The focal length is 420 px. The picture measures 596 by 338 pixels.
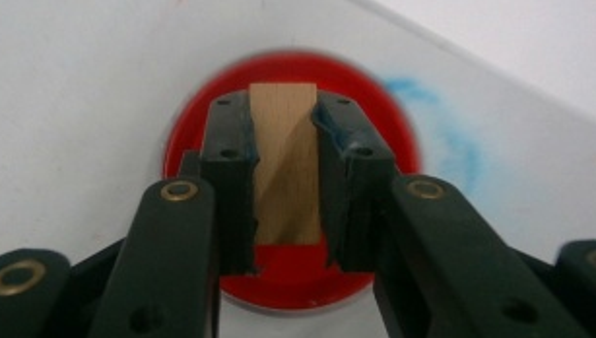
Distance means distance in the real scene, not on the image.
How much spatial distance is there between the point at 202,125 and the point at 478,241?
0.276ft

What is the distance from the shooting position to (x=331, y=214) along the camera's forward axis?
0.306ft

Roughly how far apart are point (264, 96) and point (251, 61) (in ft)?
0.105

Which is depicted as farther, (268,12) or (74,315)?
(268,12)

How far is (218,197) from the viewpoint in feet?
0.264

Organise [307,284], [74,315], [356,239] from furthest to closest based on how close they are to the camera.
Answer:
[307,284], [356,239], [74,315]

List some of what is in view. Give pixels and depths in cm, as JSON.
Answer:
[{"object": "small wooden block", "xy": [284, 160], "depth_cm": 10.1}]

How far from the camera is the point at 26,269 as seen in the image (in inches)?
2.33

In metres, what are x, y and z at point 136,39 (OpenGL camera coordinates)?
(-0.057, 0.045, -0.142)

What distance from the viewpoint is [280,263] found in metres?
0.122

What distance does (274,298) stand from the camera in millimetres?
120

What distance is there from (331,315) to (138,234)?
8.6cm

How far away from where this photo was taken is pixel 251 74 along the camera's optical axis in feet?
0.419

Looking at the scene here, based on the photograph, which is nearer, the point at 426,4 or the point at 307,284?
the point at 307,284

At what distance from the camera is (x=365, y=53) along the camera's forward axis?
144mm

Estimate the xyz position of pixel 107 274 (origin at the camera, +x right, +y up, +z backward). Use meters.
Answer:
(-0.033, -0.018, -0.071)

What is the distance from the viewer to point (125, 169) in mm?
137

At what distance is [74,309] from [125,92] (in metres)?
0.096
